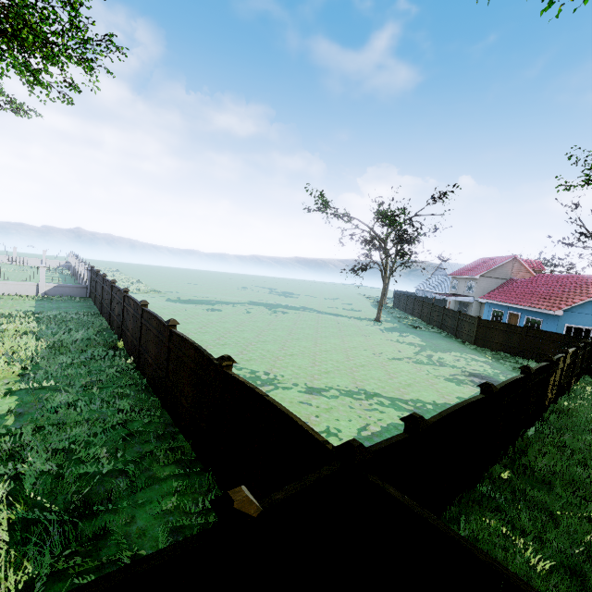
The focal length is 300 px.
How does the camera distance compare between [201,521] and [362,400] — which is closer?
[201,521]

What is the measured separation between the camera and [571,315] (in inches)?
854

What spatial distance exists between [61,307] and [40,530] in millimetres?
18763

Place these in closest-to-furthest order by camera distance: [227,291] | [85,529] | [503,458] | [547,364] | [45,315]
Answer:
1. [85,529]
2. [503,458]
3. [547,364]
4. [45,315]
5. [227,291]

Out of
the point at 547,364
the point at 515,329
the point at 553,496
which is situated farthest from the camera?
the point at 515,329

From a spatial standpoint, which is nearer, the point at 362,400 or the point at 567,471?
the point at 567,471

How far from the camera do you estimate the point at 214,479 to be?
19.5 feet

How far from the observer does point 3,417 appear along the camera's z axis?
7.13 metres

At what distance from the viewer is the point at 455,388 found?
13406mm

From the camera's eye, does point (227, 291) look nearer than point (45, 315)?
No

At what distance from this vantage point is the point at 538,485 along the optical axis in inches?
283

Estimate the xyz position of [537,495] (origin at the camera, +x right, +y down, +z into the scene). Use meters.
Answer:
(5.44, 4.48, 6.66)

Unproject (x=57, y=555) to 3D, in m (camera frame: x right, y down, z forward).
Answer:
(-3.39, 3.69, 4.21)

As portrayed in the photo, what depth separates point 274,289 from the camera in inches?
2190

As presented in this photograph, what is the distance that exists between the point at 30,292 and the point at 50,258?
51968mm

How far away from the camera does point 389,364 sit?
15.7 metres

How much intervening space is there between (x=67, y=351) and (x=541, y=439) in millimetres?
16948

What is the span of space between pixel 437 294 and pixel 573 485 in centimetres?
3918

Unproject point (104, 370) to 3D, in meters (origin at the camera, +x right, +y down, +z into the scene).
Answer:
(-6.78, 2.63, 10.46)

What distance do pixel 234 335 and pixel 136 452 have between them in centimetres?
1122

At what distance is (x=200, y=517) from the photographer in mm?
4992

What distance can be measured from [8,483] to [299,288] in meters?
64.6

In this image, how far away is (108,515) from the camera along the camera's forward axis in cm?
491
